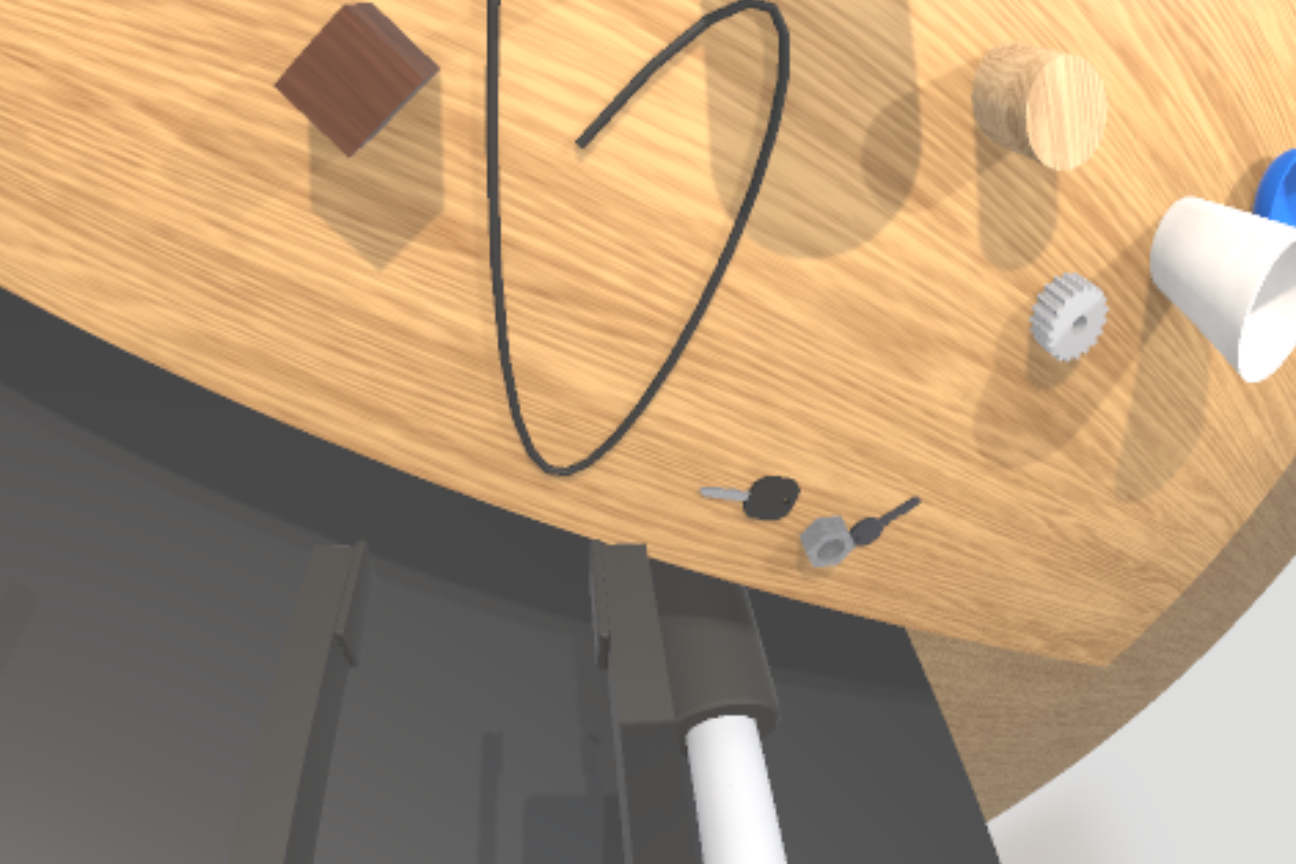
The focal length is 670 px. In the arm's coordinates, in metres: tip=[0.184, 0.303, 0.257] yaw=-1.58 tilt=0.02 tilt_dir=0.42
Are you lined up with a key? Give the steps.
Key: pixel (763, 496)
Spot straight below the gripper: (514, 236)
Gap right in the picture ≈ 0.120 m
Gap up in the picture ≈ -0.136 m
Picture right, in the arm's axes = (cos(yaw), sin(yaw)) = (cos(-1.58), sin(-1.58)) = (-0.009, -1.000)
Picture up, in the arm's axes = (-sin(yaw), cos(yaw)) = (1.000, -0.009)
Move = gap right × picture right + gap up × picture up = 0.120 × (-0.009, -1.000) + (-0.136) × (1.000, -0.009) = (-0.137, -0.119) m
New position = tip + move = (0.184, 0.303) + (-0.137, -0.119) = (0.047, 0.184) m
Length of the move = √((-0.137)² + (-0.119)²) = 0.181 m
Lined up (within 0.02 m)? 0.181 ≥ 0.02, so no
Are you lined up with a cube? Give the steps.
Cube: pixel (356, 75)
Spot straight below the gripper: (514, 236)
Gap right in the picture ≈ -0.046 m
Gap up in the picture ≈ 0.069 m
Picture right, in the arm's axes = (cos(yaw), sin(yaw)) = (cos(-1.58), sin(-1.58)) = (-0.009, -1.000)
Picture up, in the arm's axes = (-sin(yaw), cos(yaw)) = (1.000, -0.009)
Move = gap right × picture right + gap up × picture up = -0.046 × (-0.009, -1.000) + 0.069 × (1.000, -0.009) = (0.069, 0.045) m
New position = tip + move = (0.184, 0.303) + (0.069, 0.045) = (0.253, 0.348) m
Length of the move = √(0.069² + 0.045²) = 0.082 m
Lined up (within 0.02 m)? 0.082 ≥ 0.02, so no
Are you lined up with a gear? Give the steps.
Gear: pixel (1068, 317)
Spot straight below the gripper: (514, 236)
Gap right in the picture ≈ 0.264 m
Gap up in the picture ≈ -0.029 m
Picture right, in the arm's axes = (cos(yaw), sin(yaw)) = (cos(-1.58), sin(-1.58)) = (-0.009, -1.000)
Picture up, in the arm's axes = (-sin(yaw), cos(yaw)) = (1.000, -0.009)
Move = gap right × picture right + gap up × picture up = 0.264 × (-0.009, -1.000) + (-0.029) × (1.000, -0.009) = (-0.031, -0.264) m
New position = tip + move = (0.184, 0.303) + (-0.031, -0.264) = (0.153, 0.039) m
Length of the move = √((-0.031)² + (-0.264)²) = 0.266 m
Lined up (within 0.02 m)? 0.266 ≥ 0.02, so no
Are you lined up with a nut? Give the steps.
Nut: pixel (824, 532)
Spot straight below the gripper: (514, 236)
Gap right in the picture ≈ 0.156 m
Gap up in the picture ≈ -0.158 m
Picture right, in the arm's axes = (cos(yaw), sin(yaw)) = (cos(-1.58), sin(-1.58)) = (-0.009, -1.000)
Picture up, in the arm's axes = (-sin(yaw), cos(yaw)) = (1.000, -0.009)
Move = gap right × picture right + gap up × picture up = 0.156 × (-0.009, -1.000) + (-0.158) × (1.000, -0.009) = (-0.159, -0.155) m
New position = tip + move = (0.184, 0.303) + (-0.159, -0.155) = (0.025, 0.148) m
Length of the move = √((-0.159)² + (-0.155)²) = 0.222 m
Lined up (within 0.02 m)? 0.222 ≥ 0.02, so no
